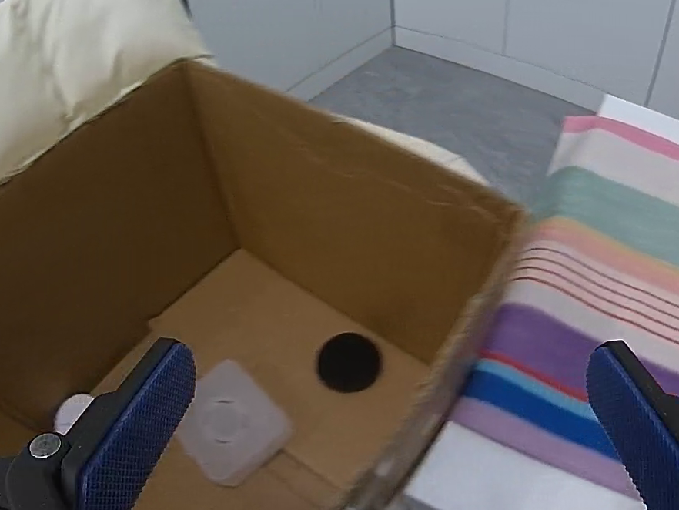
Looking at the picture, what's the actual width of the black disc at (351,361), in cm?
Around 5.3 cm across.
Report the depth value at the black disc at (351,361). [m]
0.375 m from the camera.
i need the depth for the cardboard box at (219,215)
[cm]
Looks like 42.0 cm.
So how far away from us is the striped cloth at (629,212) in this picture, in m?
Looks like 0.429 m.
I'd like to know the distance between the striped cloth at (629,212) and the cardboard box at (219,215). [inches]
About 15.7 in, straight-line.
